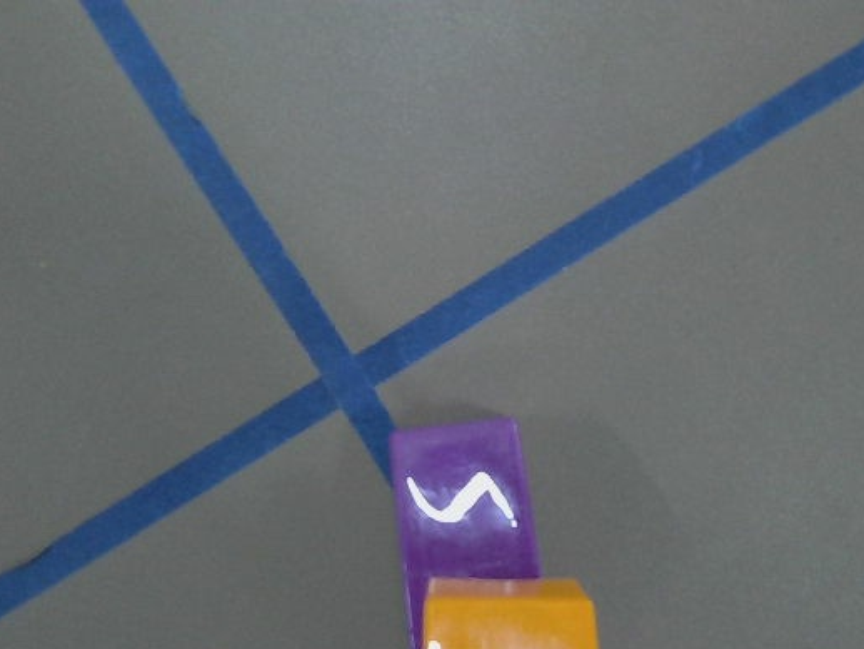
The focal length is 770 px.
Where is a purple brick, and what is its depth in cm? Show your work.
Pixel: (462, 499)
Edges: (402, 556), (536, 541)
Apparent size = √((536 - 402)² + (556 - 541)²) = 135 px
Physical size ≈ 3.3 cm
Distance from the camera = focal length × physical size / apparent size = 770 × 3.3 / 135 = 18.8 cm
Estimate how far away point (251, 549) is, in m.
0.203
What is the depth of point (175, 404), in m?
0.203
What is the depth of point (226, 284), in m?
0.203
